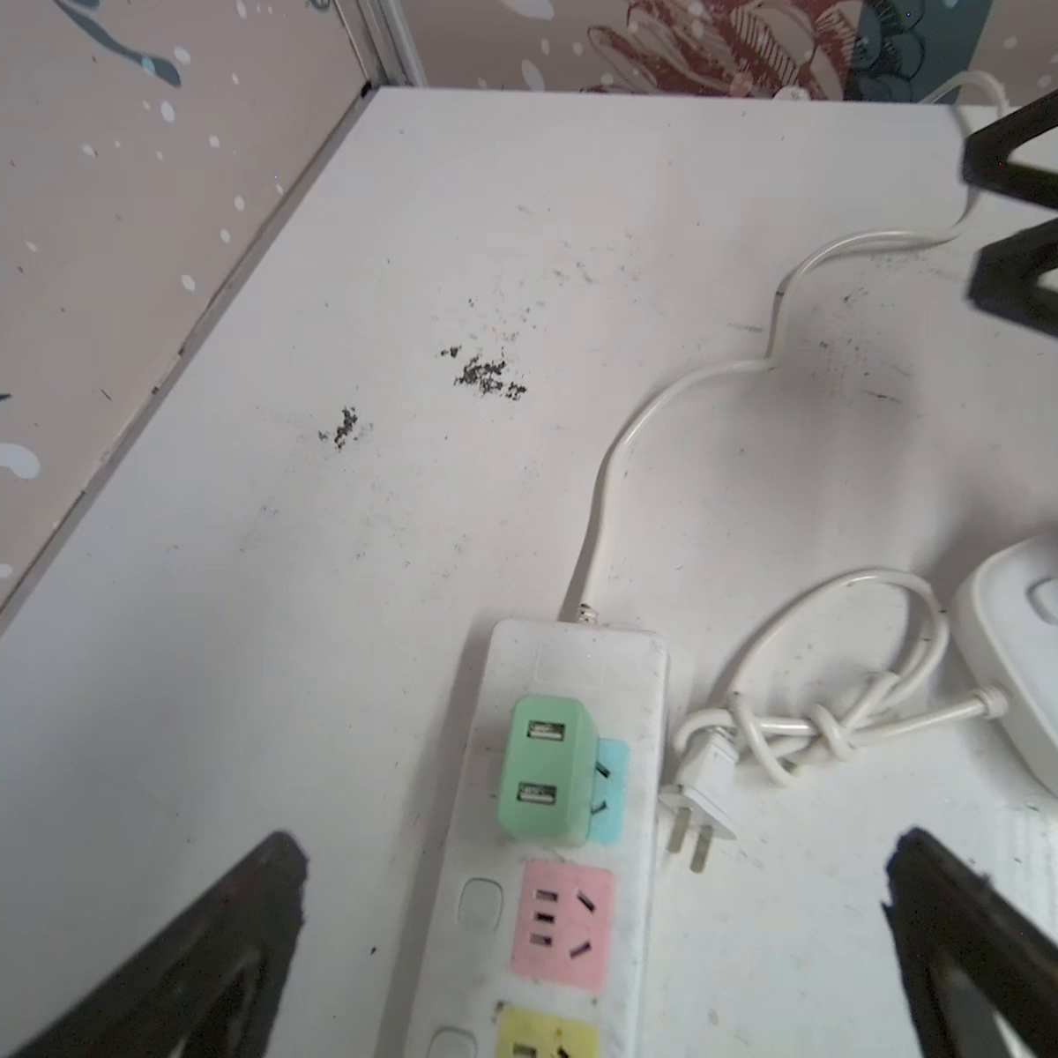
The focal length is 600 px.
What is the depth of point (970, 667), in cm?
25.2
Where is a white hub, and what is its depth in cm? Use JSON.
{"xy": [1035, 659], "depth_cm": 22.9}
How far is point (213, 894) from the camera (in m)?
0.078
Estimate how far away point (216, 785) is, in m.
0.279
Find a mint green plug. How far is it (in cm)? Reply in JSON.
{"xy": [547, 770], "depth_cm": 19.1}
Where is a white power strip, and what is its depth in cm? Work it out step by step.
Pixel: (568, 659)
Opposite edges: (442, 836), (653, 855)
Apparent size = √((653 - 442)² + (855 - 836)²) = 212 px
Real size ≈ 8.1 cm
Depth = focal length × real size / apparent size = 600 × 8.1 / 212 = 22.9 cm
